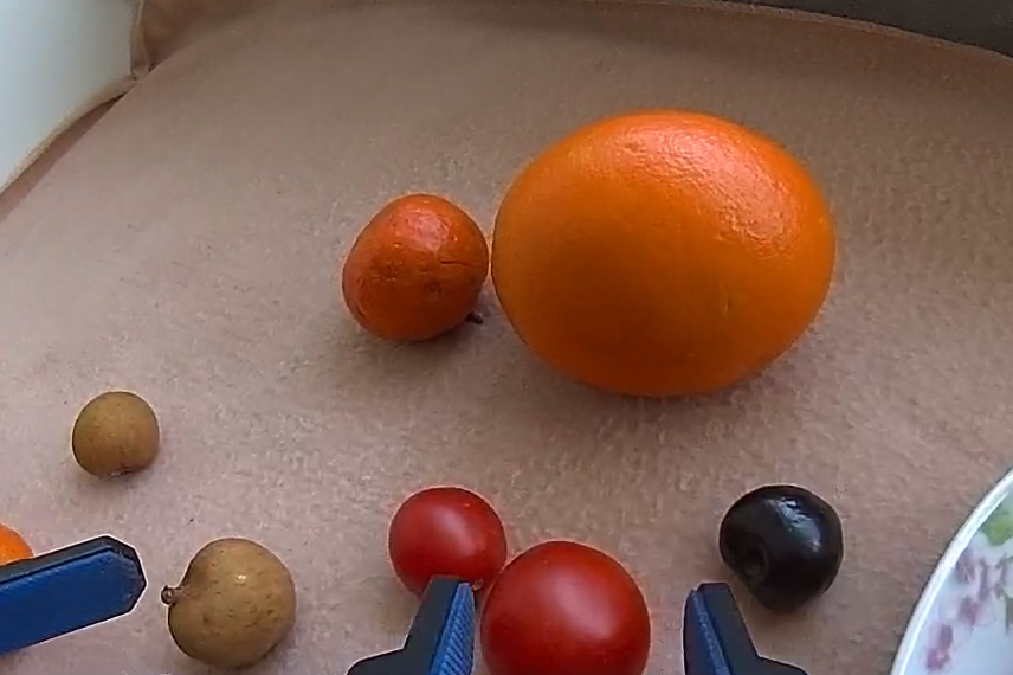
Carrying the red tomato near (562, 622) to the white floral plate near (995, 664) means a horizontal move to the right in the frame.
Looking at the image, the smooth orange near (660, 254) is positioned relative to the white floral plate near (995, 664) in this vertical direction: up.
Left/right direction to push the smooth orange near (660, 254) to the white floral plate near (995, 664): right.
Sliding the red tomato near (562, 622) over to the smooth orange near (660, 254) would move it in the image in this vertical direction: up.
